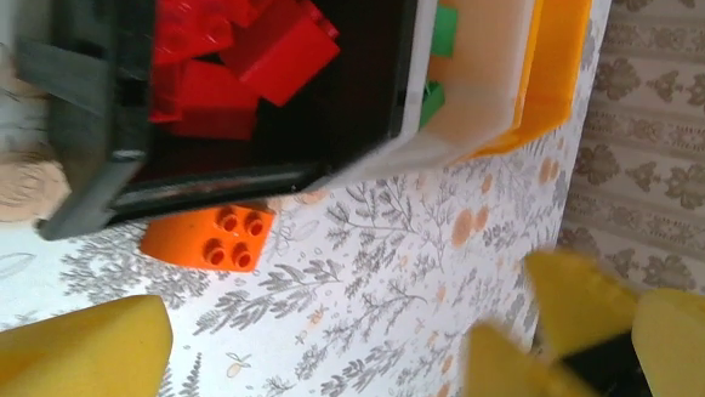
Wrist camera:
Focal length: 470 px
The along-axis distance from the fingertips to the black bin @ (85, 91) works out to 4.3 centimeters.
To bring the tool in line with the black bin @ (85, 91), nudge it left.
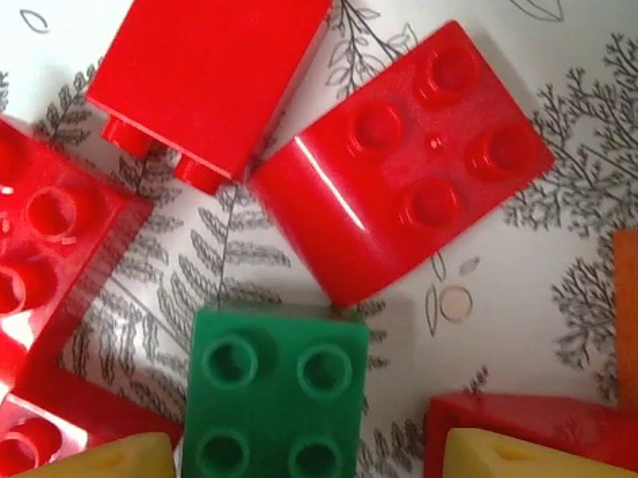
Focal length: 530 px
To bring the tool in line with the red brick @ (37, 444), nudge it left.
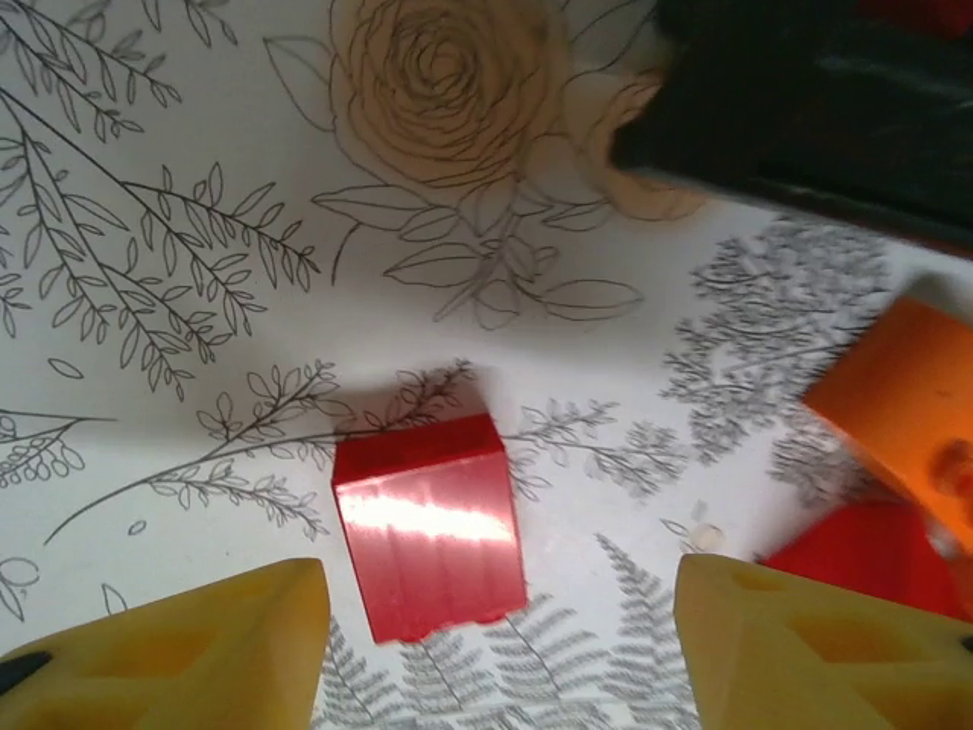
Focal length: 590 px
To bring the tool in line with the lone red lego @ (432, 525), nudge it left.
